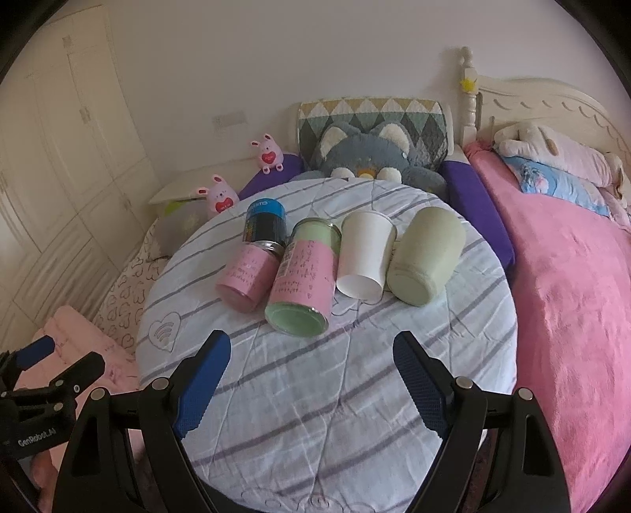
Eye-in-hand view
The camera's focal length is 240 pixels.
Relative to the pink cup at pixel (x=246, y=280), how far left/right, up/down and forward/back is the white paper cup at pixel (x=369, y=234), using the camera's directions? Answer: 5.5in right, 2.1in up, 0.3in back
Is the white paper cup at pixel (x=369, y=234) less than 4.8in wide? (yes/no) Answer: Yes
